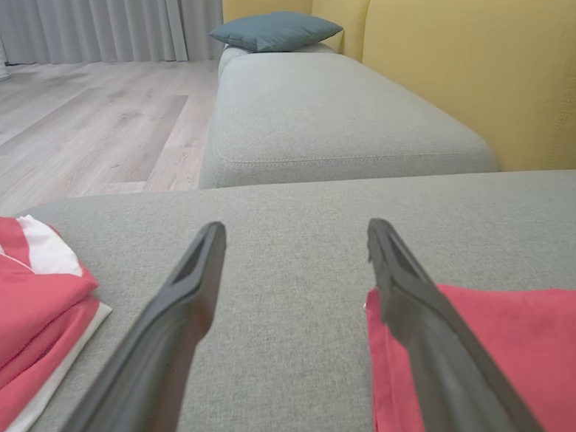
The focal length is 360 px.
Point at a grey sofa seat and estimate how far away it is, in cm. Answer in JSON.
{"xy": [575, 227], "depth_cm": 35.0}
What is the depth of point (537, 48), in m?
0.621
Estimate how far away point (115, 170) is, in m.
1.337
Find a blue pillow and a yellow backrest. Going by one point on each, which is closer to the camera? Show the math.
Blue pillow: at (283, 30), depth ≈ 160.9 cm
Yellow backrest: at (558, 45), depth ≈ 58.4 cm
Compare the depths: 58.4 < 160.9
Answer: yellow backrest
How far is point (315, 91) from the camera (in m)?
0.898
